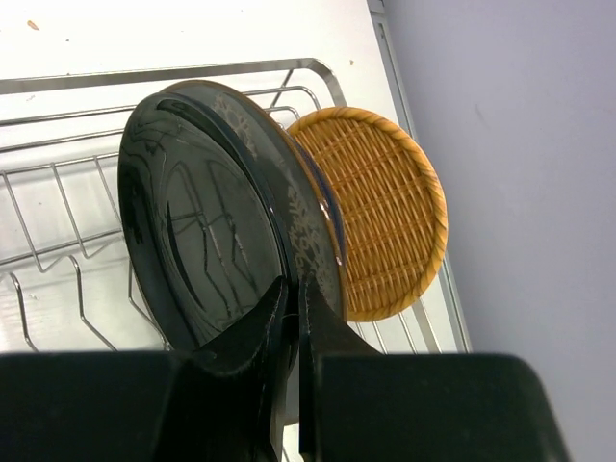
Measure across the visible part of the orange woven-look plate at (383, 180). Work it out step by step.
Real size ≈ 15.6 cm
Opposite edges: (348, 107), (411, 304)
Apparent size = √((411 − 348)² + (304 − 107)²) = 207 px
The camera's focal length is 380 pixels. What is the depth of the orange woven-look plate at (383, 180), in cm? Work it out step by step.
Distance from the camera = focal length × real size / apparent size = 380 × 15.6 / 207 = 28.6 cm
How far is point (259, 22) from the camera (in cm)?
43.8
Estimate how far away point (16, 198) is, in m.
0.289
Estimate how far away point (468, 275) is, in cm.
53.1
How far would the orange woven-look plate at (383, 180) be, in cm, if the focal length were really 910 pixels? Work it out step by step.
Distance from the camera = focal length × real size / apparent size = 910 × 15.6 / 207 = 68.6 cm
